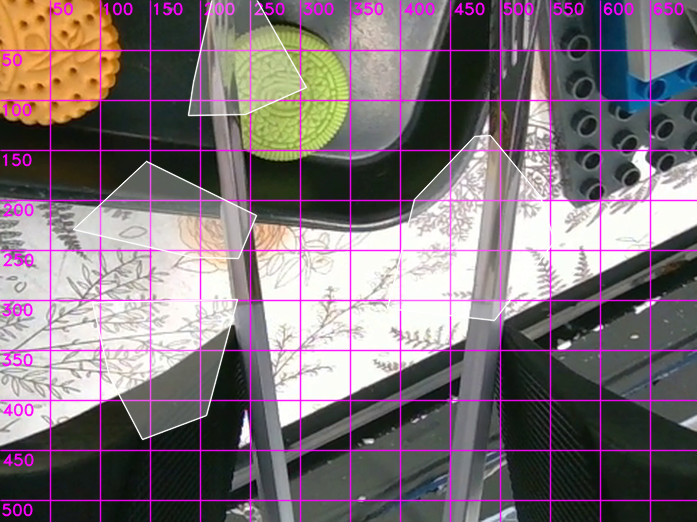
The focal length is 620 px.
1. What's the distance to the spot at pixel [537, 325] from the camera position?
307 mm.
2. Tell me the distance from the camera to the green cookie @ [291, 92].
202 mm.
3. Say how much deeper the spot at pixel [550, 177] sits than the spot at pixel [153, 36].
63 mm.
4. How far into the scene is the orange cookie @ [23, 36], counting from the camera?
174 mm.
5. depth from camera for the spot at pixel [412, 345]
294 mm.
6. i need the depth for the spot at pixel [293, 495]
335 mm.
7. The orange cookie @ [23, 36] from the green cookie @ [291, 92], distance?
77 mm.
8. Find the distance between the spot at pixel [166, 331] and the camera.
258 mm.
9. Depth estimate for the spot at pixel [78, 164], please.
195 mm.
